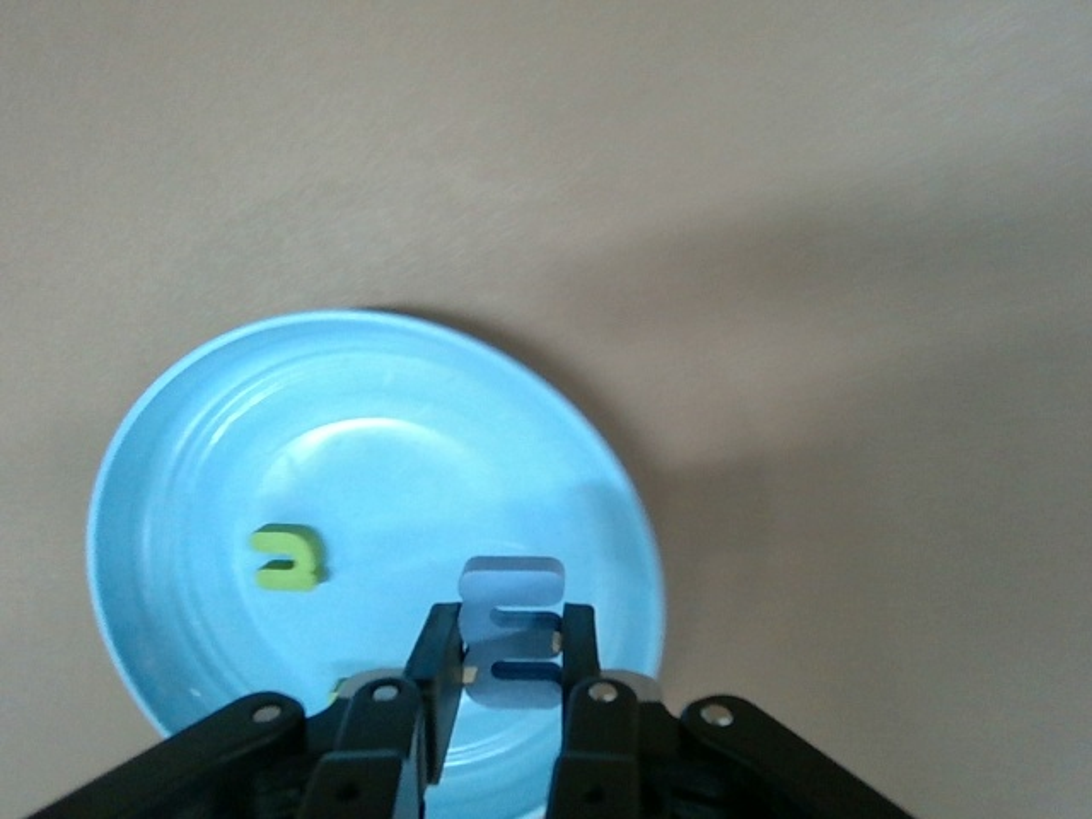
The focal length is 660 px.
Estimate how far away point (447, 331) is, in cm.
19.5
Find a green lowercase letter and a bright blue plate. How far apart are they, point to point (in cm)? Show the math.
Green lowercase letter: pixel (307, 555), depth ≈ 23.6 cm
Bright blue plate: pixel (173, 444), depth ≈ 23.1 cm
Difference in the image plane ≈ 6.1 cm
Depth difference = 23.6 - 23.1 = 0.5 cm
Total distance = √(difference in the image plane² + depth difference²) = √(6.1² + 0.5²) = 6.1 cm
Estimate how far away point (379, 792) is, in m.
0.085
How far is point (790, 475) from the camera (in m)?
0.223
